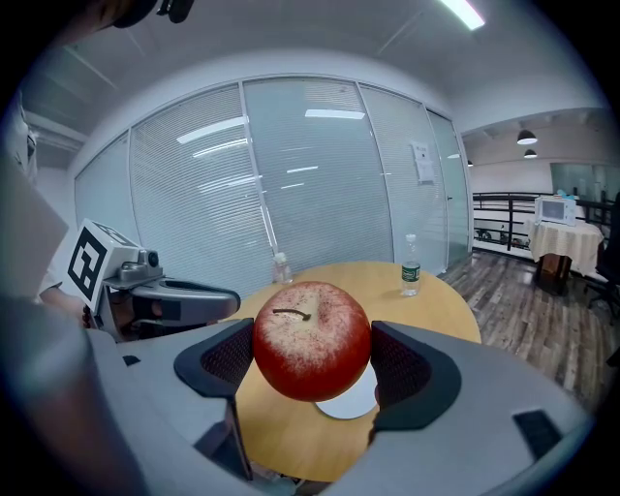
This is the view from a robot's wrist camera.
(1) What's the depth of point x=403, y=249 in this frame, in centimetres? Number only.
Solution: 138.6
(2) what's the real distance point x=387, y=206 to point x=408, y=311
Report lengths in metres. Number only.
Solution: 1.105
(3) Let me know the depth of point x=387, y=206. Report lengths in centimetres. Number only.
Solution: 124.7
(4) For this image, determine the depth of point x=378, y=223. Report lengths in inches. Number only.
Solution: 49.0
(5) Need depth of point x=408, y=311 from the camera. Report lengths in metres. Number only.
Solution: 0.410
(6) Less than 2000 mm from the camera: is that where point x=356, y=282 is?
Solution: yep
